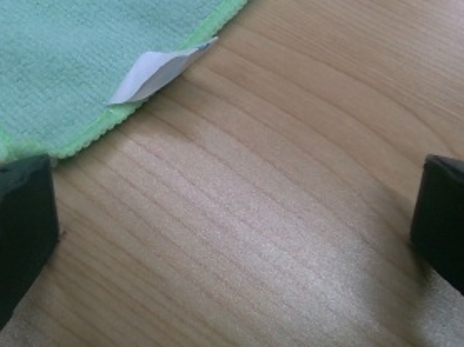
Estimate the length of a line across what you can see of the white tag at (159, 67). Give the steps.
Physical size ≈ 1.1 cm
Edge pixels: (149, 53), (170, 81)
Size in the image = √((170 - 149)² + (81 - 53)²) = 35 px
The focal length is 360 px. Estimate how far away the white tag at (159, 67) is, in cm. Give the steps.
Depth = focal length × physical size / size in the image = 360 × 1.1 / 35 = 11.3 cm
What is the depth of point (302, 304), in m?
0.090
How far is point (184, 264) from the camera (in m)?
0.095
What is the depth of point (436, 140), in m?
0.110
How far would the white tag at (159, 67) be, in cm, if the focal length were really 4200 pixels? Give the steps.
Depth = focal length × physical size / size in the image = 4200 × 1.1 / 35 = 132.0 cm
